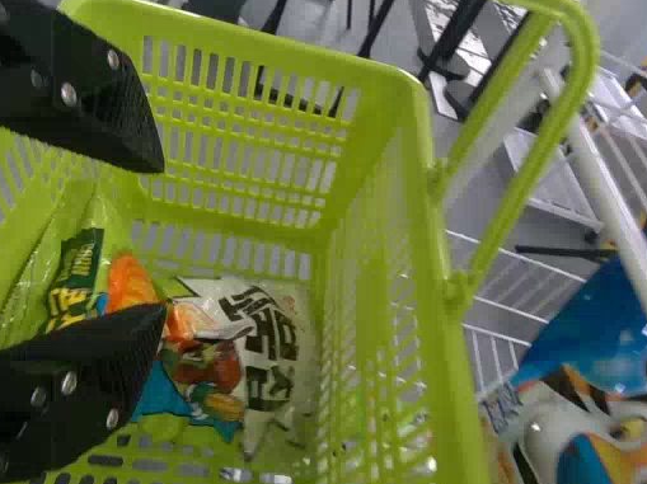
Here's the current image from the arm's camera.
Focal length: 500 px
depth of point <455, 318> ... 22.5 centimeters
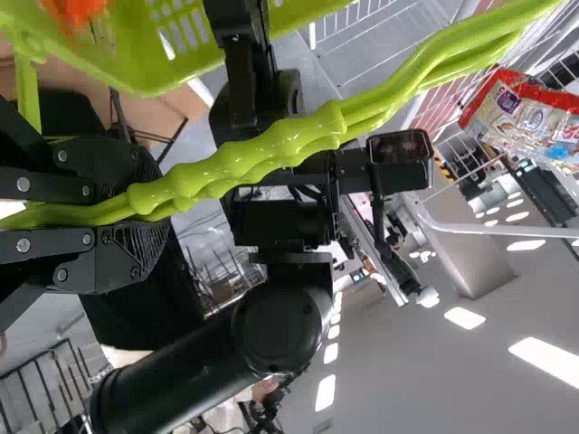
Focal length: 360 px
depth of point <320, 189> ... 28.0 centimeters
